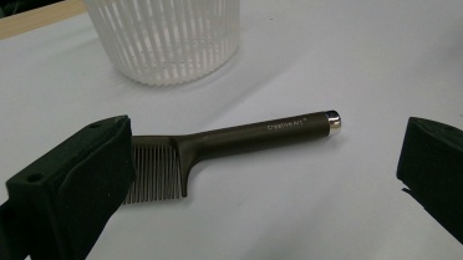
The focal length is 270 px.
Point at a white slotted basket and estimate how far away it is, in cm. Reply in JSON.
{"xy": [164, 16], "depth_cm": 18.0}
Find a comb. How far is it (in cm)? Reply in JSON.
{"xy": [167, 154], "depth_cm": 17.5}
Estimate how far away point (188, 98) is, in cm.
22.3
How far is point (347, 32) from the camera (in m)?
0.309
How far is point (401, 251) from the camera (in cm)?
14.8
